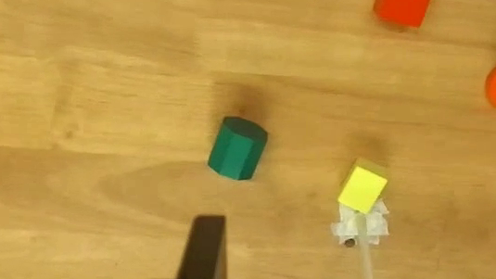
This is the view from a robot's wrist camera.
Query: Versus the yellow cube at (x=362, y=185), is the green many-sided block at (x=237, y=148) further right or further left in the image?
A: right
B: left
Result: B: left
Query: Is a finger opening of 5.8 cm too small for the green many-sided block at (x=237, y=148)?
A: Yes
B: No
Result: B: No
